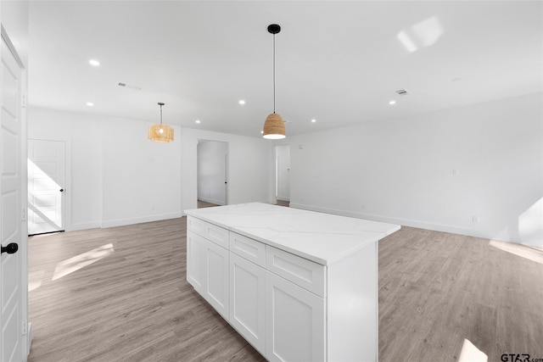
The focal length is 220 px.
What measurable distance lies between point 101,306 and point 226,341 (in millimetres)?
1421

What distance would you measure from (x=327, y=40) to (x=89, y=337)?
139 inches

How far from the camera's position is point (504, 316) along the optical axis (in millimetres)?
2033

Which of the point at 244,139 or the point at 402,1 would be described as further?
the point at 244,139

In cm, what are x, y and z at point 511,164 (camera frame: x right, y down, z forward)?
(454, -31, 411)

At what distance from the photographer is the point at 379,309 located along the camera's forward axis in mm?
2135

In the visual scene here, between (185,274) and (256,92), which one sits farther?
(256,92)

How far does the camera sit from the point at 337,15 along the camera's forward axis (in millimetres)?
1977

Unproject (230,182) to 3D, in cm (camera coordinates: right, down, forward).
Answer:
(-150, 6, 793)

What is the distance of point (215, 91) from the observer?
3.79 m

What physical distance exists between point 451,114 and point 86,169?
8.42 m

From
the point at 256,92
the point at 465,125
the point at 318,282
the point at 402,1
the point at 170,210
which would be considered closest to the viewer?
the point at 318,282

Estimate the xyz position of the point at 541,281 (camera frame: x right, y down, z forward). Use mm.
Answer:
(3324, 1231, 2674)

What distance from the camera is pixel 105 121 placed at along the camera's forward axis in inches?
209

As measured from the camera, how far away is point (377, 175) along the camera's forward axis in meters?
6.00

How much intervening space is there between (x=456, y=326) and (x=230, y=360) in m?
1.94

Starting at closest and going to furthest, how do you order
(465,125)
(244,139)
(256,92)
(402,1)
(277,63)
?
1. (402,1)
2. (277,63)
3. (256,92)
4. (465,125)
5. (244,139)

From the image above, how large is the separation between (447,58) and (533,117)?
2831 mm

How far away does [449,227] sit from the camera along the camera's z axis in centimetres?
480

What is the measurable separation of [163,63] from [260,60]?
1264 mm

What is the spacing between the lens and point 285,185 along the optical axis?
10320 millimetres

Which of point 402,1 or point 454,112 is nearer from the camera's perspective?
point 402,1

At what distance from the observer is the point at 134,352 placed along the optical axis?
5.34 feet
